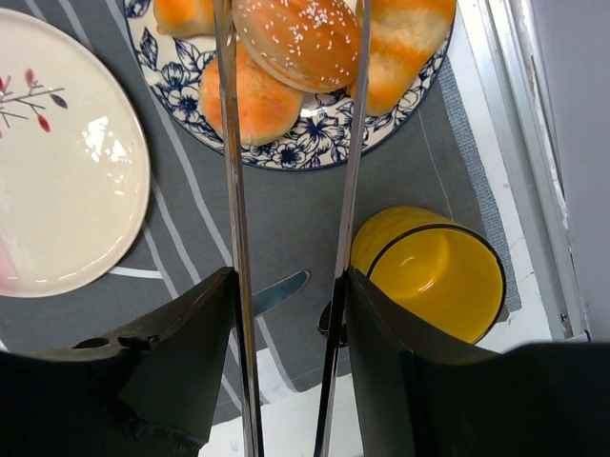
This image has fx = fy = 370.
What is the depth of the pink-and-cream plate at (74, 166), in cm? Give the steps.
Real span ≈ 18.4 cm
Edges: (74, 41), (74, 288)
Apparent span = 288 - 41 = 247 px
Depth = focal length · real span / apparent span = 370 · 18.4 / 247 = 27.6 cm
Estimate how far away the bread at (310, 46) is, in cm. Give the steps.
Real span ≈ 6.4 cm
Edges: (245, 46), (359, 46)
Apparent span = 359 - 245 = 114 px
Depth = focal length · real span / apparent span = 370 · 6.4 / 114 = 20.8 cm
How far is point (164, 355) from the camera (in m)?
0.075
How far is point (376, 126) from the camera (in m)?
0.266
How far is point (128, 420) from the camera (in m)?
0.062
